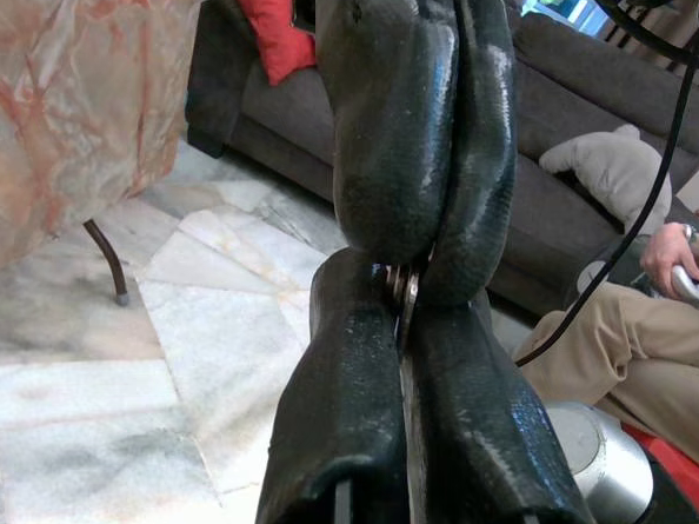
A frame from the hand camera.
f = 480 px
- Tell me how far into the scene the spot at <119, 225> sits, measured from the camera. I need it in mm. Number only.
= 1118
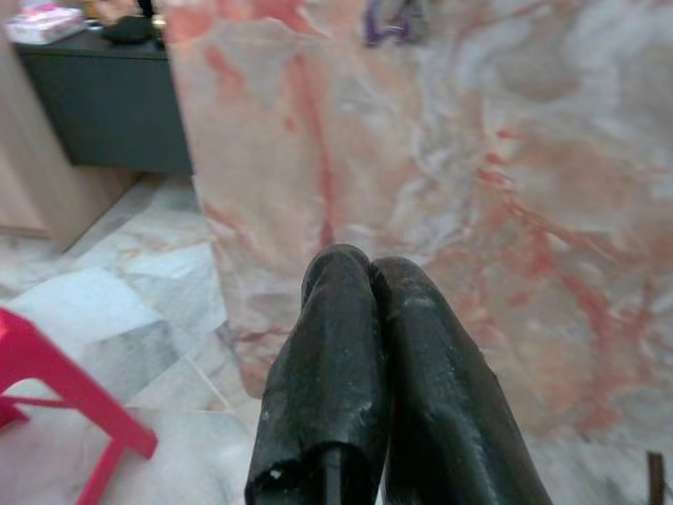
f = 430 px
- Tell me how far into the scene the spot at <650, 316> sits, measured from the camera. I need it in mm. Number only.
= 428
